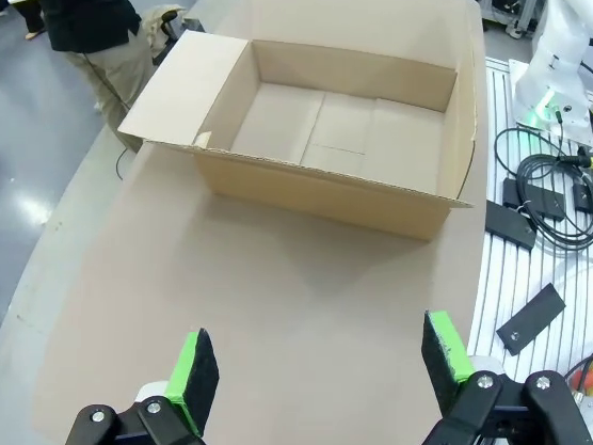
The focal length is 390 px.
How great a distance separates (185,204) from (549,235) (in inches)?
29.39

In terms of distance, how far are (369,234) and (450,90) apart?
30.1 centimetres

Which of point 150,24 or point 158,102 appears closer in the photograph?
point 158,102

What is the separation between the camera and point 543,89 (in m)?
0.825

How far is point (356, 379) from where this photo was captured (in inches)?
18.36

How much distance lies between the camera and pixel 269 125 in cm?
62.6

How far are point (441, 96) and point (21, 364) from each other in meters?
1.564

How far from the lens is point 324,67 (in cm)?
62.8

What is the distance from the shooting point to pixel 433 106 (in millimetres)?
653

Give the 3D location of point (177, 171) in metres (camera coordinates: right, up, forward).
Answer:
(-0.184, 0.080, 0.578)

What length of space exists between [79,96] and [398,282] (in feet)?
6.611

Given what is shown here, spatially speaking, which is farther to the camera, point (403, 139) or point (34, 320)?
point (34, 320)

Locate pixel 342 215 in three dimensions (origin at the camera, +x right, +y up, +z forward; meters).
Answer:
(0.065, 0.010, 0.540)

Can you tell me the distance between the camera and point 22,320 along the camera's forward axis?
47.24 inches

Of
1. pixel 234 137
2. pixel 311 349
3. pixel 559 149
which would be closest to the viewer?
pixel 311 349

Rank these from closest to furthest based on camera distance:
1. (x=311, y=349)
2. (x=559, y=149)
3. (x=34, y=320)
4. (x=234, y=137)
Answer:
(x=311, y=349)
(x=234, y=137)
(x=559, y=149)
(x=34, y=320)

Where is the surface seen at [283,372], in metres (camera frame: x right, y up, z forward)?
(-0.015, -0.190, 0.465)

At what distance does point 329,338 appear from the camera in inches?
19.16

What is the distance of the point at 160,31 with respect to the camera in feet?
4.543

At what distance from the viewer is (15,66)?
6.532ft

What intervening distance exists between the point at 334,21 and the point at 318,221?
0.328 meters

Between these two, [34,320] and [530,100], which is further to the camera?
[34,320]

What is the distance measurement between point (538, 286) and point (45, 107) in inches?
91.71
